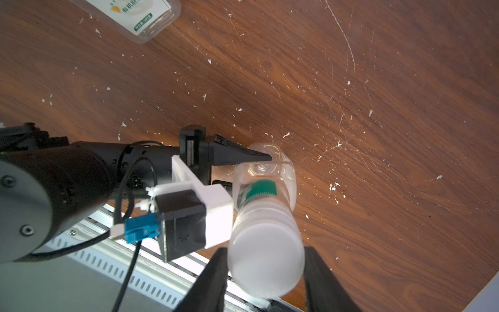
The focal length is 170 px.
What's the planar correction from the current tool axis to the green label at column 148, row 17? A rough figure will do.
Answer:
0.14 m left, 0.14 m up
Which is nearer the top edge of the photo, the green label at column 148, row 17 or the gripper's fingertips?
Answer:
the green label at column 148, row 17
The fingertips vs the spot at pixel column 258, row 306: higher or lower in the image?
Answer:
higher
